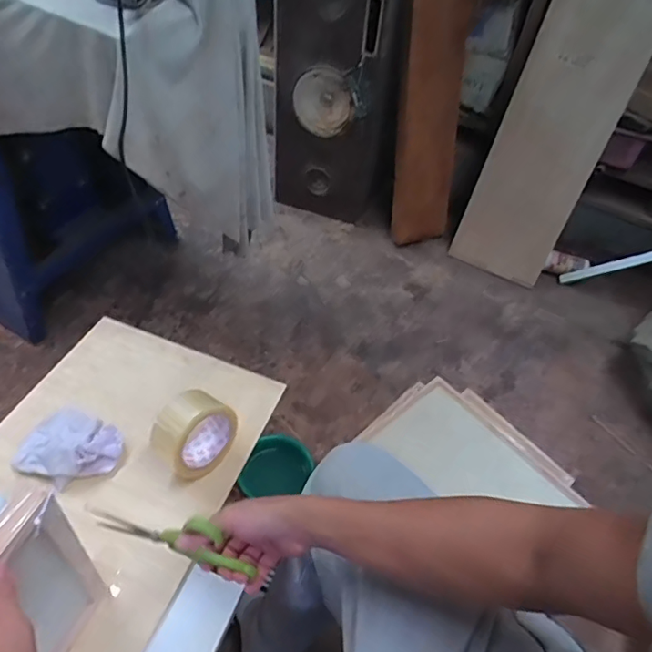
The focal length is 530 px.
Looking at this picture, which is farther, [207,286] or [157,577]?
[207,286]

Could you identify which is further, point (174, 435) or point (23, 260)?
point (23, 260)

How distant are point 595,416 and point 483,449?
48.7cm

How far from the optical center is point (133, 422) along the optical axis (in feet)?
2.50

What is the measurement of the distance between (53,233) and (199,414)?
98.8 centimetres

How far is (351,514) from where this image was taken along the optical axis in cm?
50.8

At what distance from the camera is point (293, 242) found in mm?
1851

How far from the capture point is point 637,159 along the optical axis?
1.81m

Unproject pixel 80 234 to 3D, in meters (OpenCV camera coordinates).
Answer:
(-0.670, -0.250, 1.437)

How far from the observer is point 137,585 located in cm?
62.0

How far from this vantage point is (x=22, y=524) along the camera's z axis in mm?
367

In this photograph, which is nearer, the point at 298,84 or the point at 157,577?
the point at 157,577

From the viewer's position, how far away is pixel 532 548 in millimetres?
408

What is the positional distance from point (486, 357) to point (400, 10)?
3.394ft

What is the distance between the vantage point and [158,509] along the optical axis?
0.69 m

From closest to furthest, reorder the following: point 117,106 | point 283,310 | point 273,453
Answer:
point 117,106, point 273,453, point 283,310

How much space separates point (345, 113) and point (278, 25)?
1.029 ft

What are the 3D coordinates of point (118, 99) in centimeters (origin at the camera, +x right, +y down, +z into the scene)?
(-31.7, -34.6, 80.4)

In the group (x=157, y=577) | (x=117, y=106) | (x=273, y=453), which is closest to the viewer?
(x=157, y=577)

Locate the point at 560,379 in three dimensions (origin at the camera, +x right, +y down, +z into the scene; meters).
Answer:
(0.688, 0.156, 1.544)

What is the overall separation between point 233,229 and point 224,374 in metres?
0.48

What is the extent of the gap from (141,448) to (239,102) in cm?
67.2

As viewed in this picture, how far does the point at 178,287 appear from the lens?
5.304 ft
